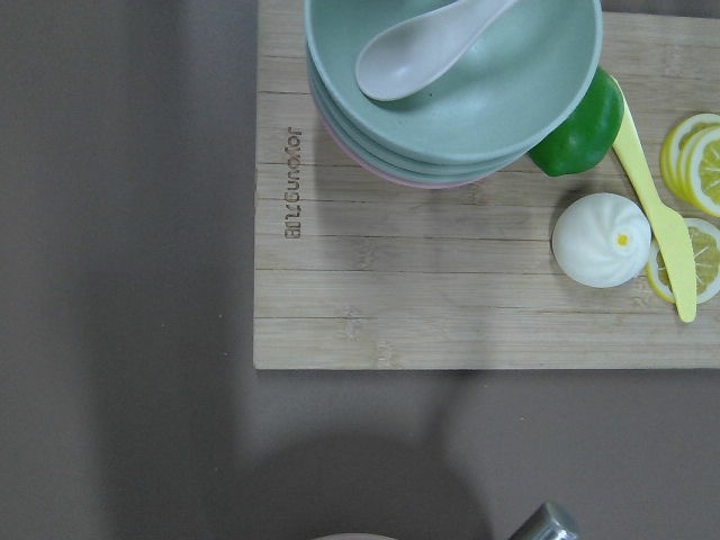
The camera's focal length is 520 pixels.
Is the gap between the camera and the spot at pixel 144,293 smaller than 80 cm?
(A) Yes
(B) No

A

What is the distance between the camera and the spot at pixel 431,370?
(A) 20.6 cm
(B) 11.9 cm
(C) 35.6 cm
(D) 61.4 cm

C

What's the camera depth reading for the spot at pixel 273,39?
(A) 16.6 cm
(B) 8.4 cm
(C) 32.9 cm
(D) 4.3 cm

C

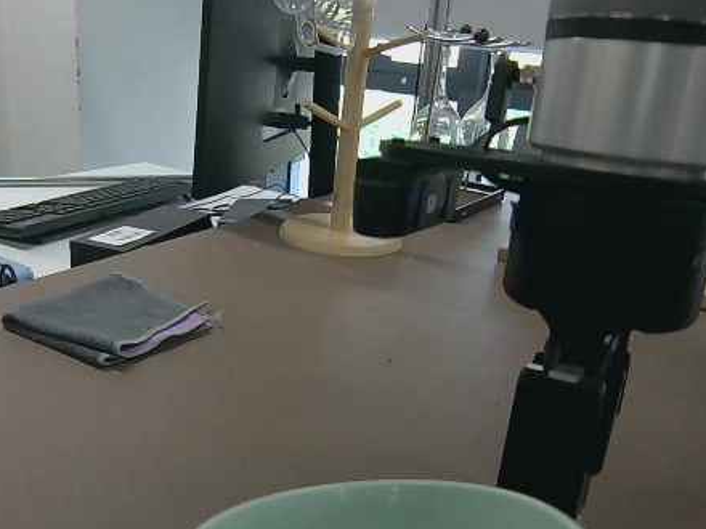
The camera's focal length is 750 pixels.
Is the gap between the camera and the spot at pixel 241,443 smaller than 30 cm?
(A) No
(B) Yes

A

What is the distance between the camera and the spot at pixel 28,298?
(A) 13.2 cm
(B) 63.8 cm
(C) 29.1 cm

B

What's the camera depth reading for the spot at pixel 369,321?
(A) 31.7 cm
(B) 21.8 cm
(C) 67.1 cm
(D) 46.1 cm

C

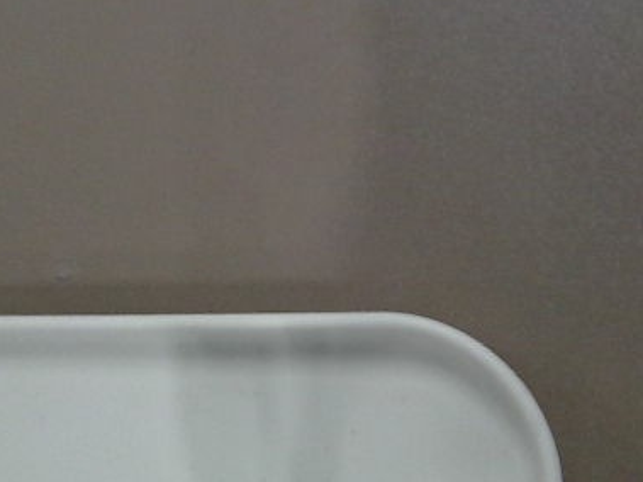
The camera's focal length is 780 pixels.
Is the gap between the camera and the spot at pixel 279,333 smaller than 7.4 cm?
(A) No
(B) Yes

A

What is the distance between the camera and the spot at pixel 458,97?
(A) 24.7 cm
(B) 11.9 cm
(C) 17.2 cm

C

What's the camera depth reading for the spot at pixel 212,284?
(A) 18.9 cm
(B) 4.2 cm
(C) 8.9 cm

A

